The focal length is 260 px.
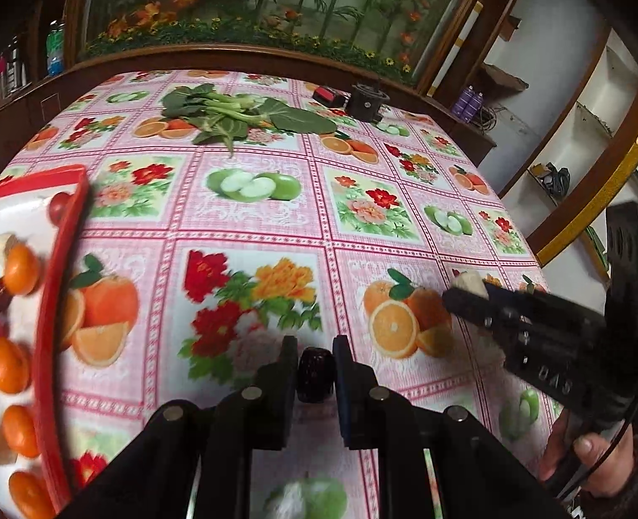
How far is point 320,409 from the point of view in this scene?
130mm

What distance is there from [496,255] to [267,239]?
29.8 cm

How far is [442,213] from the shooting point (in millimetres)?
307

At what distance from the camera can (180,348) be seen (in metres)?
0.125

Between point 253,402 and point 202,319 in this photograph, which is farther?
point 202,319

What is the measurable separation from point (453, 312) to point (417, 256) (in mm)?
91

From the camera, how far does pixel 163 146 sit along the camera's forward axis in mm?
223

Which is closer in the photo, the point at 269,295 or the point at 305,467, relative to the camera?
the point at 305,467

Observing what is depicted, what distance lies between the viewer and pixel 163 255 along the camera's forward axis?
0.507 feet

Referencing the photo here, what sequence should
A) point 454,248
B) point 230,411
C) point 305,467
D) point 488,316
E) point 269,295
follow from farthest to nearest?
point 454,248, point 269,295, point 488,316, point 305,467, point 230,411

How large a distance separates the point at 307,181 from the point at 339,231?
67 millimetres

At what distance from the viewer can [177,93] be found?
0.284m

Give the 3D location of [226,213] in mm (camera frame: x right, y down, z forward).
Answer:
(-73, -37, 192)

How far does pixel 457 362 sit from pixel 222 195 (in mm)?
239

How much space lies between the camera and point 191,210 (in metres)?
0.183

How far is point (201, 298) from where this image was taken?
0.482 feet

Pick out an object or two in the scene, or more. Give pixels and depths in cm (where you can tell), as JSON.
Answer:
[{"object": "red tray", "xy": [61, 256]}, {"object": "dark date-like fruit", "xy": [315, 374], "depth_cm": 10.4}, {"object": "flowered tablecloth", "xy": [250, 214], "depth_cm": 19.8}]

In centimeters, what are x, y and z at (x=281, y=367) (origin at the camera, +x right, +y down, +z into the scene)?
(-1.3, 3.8, 8.5)
